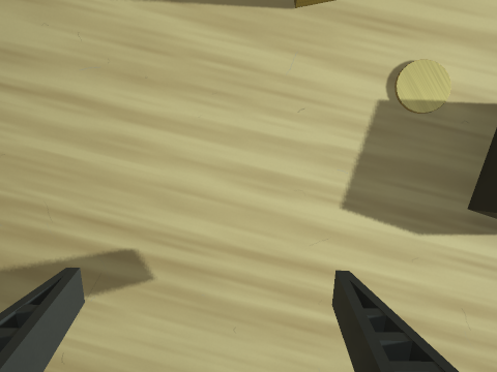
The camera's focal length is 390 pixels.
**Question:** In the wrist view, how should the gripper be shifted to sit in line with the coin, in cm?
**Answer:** 8.4 centimetres to the right and 5.8 centimetres up

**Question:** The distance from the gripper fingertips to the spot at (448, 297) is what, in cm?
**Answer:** 10.4 centimetres

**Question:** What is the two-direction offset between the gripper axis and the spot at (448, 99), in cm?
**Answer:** 9.6 centimetres to the right and 5.3 centimetres up

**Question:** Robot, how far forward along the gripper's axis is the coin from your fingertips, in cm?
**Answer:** 5.6 centimetres

